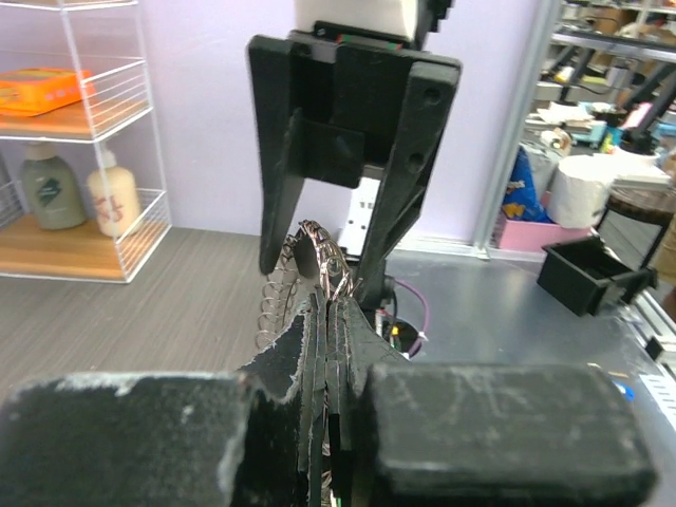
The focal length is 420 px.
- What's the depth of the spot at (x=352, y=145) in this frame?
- around 24.2 centimeters
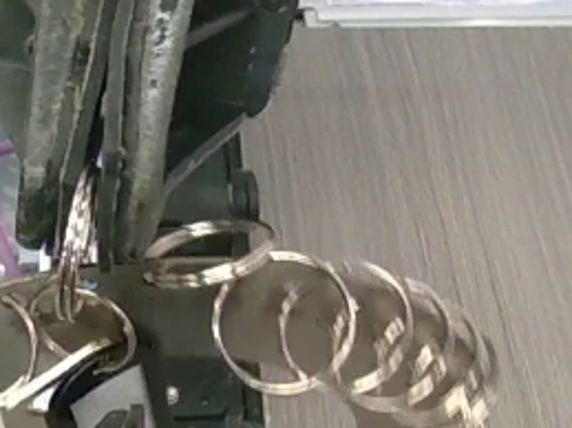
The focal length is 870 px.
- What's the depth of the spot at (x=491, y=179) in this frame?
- around 64.6 centimeters
